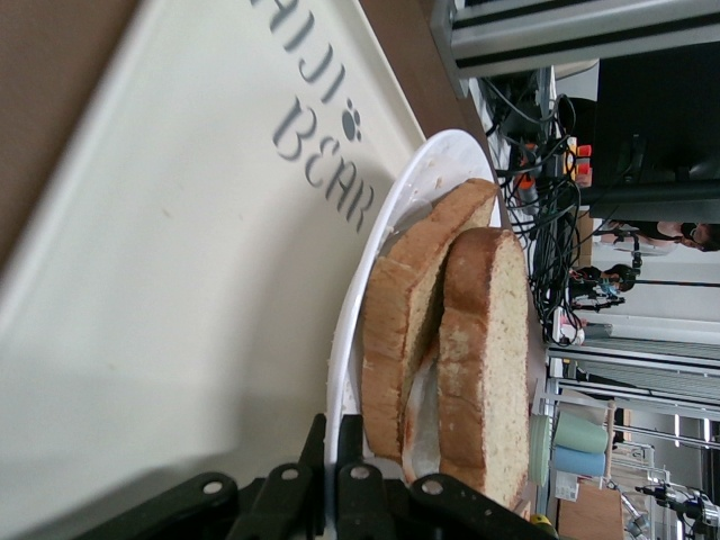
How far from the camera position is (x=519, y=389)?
21.1 cm

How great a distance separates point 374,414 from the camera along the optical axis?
0.164m

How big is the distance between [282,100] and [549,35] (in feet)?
0.765

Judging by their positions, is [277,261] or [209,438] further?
[277,261]

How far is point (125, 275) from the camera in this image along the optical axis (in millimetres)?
110

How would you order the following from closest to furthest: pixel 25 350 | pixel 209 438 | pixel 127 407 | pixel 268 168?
pixel 25 350 < pixel 127 407 < pixel 209 438 < pixel 268 168

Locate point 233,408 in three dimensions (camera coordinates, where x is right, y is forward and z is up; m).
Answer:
(-0.044, 0.146, -0.045)

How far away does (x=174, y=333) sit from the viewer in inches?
4.89

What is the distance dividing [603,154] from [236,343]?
94.1 cm

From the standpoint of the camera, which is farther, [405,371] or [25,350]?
[405,371]

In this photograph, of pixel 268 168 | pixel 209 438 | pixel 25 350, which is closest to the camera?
pixel 25 350

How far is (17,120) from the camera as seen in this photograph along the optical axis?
0.090m

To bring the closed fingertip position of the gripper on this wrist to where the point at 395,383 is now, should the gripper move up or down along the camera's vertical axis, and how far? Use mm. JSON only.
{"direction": "up", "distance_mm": 23}

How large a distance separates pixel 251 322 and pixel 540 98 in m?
0.488

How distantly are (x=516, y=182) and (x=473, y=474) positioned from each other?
0.573 meters

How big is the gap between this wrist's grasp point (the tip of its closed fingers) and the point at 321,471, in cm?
3.6

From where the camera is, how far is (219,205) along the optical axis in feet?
0.451

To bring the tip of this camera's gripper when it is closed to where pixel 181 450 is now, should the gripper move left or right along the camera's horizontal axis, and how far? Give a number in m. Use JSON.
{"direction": "left", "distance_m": 0.043}

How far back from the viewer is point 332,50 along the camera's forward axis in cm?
19.1

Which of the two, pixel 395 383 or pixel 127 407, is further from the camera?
pixel 395 383

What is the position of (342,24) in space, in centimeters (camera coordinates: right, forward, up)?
(-1.0, 19.7, 11.4)

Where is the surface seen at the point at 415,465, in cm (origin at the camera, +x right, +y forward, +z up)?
(2.1, 17.5, -7.6)

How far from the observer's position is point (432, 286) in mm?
168

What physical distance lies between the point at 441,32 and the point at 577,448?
99.5 cm

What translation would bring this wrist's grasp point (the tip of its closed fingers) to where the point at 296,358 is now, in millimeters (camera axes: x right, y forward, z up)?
(-17, 12, 29)

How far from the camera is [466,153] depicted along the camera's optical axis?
20.6 centimetres

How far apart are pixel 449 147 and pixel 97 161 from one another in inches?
5.31
